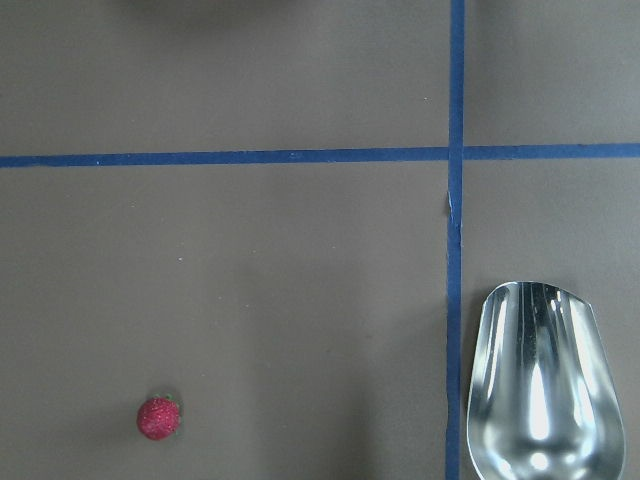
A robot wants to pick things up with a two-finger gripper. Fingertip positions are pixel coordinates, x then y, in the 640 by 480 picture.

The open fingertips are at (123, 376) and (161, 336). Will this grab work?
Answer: No

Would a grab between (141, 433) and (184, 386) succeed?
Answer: Yes

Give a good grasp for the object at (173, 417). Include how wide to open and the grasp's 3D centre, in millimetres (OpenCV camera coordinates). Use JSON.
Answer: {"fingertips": [[164, 386], [165, 440]], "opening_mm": 43, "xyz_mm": [-124, 139, 366]}

